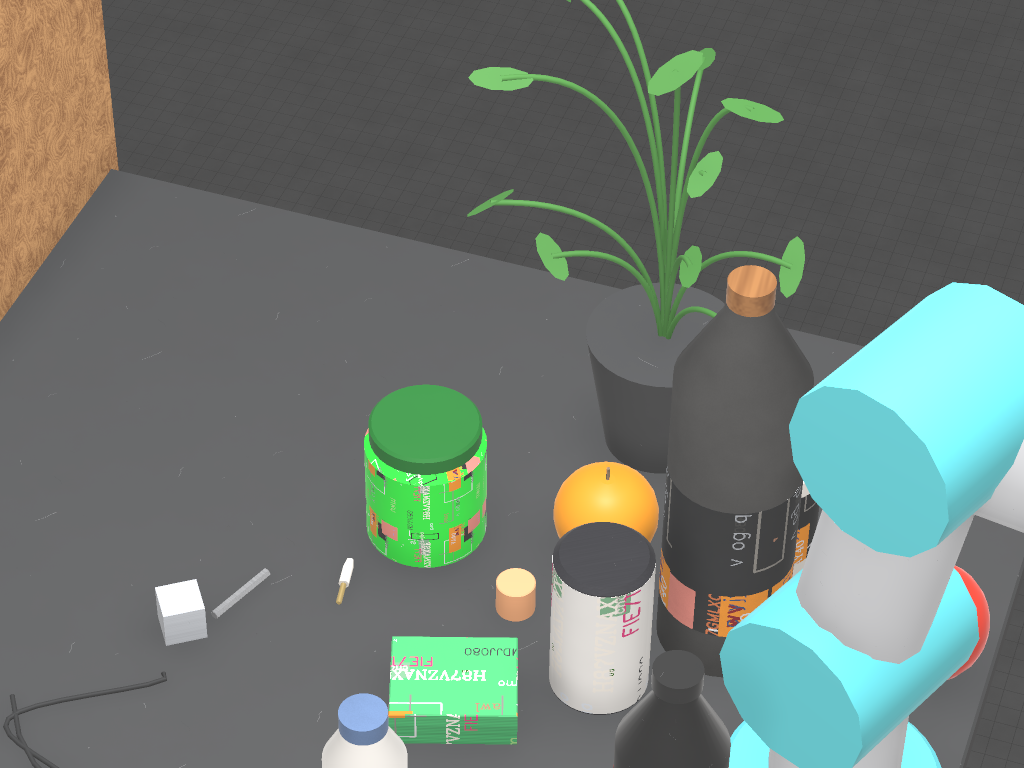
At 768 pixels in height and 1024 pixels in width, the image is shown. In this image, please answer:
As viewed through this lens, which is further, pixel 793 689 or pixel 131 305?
pixel 131 305

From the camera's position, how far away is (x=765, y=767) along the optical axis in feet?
6.034

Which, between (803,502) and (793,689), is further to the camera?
(803,502)

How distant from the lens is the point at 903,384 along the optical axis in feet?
5.050

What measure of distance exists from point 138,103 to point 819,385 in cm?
196.5

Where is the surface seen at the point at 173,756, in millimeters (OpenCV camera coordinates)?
(-220, 242, 1885)

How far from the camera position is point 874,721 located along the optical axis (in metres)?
1.699

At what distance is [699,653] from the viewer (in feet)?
6.334

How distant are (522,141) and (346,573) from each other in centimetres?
143.5

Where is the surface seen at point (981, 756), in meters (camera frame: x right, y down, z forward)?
(0.436, 0.346, 2.697)

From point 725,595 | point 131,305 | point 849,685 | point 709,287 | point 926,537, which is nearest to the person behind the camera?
point 926,537

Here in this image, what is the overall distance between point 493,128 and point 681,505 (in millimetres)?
1579

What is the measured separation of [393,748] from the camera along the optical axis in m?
1.752

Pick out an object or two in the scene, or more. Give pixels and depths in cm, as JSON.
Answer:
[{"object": "can", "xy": [601, 617], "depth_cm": 184.6}, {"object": "plug", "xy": [345, 579], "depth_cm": 199.3}]

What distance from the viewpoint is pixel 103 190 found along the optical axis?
2.311 metres

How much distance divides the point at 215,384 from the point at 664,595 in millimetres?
411

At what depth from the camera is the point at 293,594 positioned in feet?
6.535

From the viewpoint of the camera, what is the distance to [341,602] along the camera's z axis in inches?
78.02
